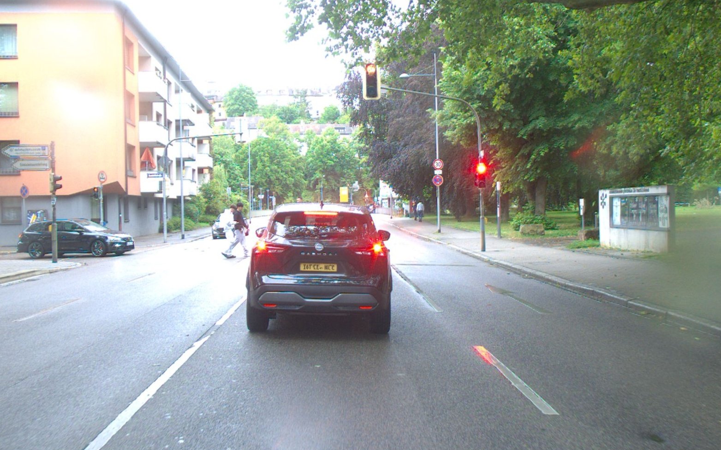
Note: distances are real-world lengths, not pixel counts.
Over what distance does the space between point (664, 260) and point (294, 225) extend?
12.6 m

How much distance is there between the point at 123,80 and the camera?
38658 mm

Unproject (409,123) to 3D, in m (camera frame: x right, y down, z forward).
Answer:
(3.52, -6.96, 53.37)

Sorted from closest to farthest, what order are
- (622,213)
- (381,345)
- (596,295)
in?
(381,345), (596,295), (622,213)

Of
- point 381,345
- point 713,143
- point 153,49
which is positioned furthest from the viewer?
point 153,49

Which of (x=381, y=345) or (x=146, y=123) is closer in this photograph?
(x=381, y=345)

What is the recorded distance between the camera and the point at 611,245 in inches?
960

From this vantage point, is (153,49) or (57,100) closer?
(57,100)

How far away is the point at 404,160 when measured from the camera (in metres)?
58.0

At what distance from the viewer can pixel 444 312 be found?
11.4 metres

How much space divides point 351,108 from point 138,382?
204 feet

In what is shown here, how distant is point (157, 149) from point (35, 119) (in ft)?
38.7

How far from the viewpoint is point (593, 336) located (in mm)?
9383

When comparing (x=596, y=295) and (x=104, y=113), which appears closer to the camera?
(x=596, y=295)

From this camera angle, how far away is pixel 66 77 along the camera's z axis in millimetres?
36952

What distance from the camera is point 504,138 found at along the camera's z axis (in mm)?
39565

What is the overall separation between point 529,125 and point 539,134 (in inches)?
44.2

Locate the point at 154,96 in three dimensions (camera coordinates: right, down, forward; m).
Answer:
(-12.42, -7.38, 44.49)

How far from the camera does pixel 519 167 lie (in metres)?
37.8

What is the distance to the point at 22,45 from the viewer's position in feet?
120

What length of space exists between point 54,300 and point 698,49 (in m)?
18.2

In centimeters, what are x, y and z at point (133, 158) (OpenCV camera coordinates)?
(-1281, -357, 4177)

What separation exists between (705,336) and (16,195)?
34947 mm
